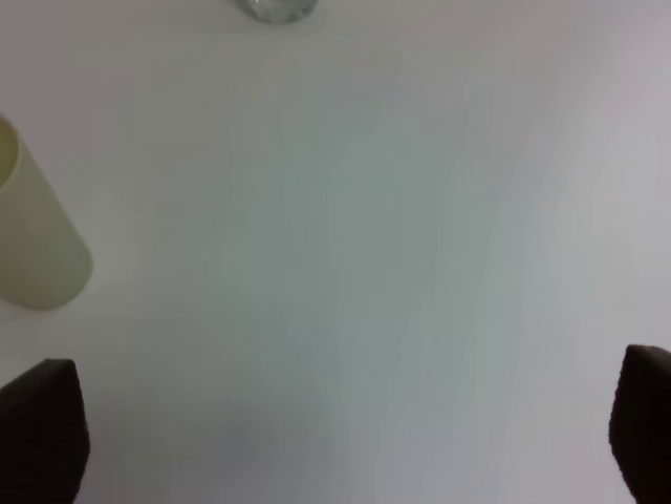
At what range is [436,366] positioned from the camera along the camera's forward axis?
336 mm

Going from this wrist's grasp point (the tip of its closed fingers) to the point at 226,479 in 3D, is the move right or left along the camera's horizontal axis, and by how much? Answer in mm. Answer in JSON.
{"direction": "left", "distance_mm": 56}

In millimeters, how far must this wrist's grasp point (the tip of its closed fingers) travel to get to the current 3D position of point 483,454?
216

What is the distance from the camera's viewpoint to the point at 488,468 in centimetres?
30.9

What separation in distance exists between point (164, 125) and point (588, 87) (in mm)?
291

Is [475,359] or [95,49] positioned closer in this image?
[475,359]

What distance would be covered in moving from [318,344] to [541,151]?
0.639 feet

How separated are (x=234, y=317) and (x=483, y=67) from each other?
0.828ft

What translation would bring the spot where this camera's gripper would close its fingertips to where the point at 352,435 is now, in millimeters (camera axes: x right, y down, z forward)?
(5, 59, 199)

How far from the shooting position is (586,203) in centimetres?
38.8

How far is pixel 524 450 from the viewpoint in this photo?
31.3cm

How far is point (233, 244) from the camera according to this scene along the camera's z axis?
0.378m

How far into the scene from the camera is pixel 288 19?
48.2 cm

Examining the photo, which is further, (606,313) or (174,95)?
(174,95)

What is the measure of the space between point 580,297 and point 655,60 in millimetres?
207

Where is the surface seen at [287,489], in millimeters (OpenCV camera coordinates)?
(-22, 113, 306)

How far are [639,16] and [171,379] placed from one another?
0.420 metres

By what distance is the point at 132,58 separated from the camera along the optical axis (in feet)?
1.523

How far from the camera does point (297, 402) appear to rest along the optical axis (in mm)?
328

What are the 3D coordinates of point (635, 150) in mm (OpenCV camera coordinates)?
(194, -67, 408)

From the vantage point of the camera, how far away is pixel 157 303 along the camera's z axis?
35.9cm

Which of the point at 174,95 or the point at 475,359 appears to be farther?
the point at 174,95

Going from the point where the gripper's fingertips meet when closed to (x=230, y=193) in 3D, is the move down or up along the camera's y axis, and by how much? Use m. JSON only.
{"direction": "up", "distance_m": 0.070}

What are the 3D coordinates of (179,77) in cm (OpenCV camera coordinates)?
(-10.9, -12.7, 45.3)

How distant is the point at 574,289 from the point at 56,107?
358mm
